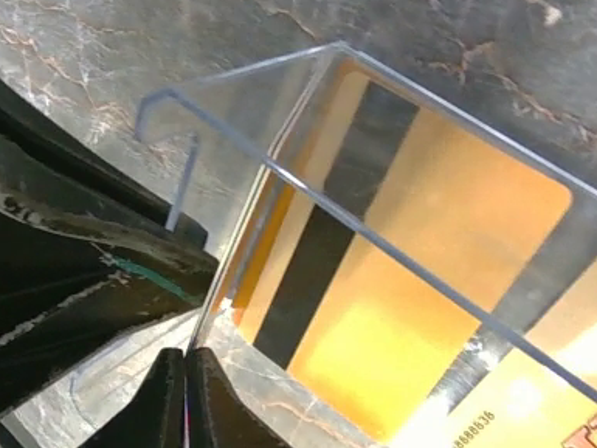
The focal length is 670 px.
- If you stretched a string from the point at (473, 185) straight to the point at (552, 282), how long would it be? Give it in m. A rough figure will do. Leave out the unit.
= 0.03
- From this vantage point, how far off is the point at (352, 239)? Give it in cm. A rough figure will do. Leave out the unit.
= 18
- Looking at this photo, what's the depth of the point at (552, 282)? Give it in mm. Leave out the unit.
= 154
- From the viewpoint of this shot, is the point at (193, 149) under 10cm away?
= No.
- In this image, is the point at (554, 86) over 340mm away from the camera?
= No.
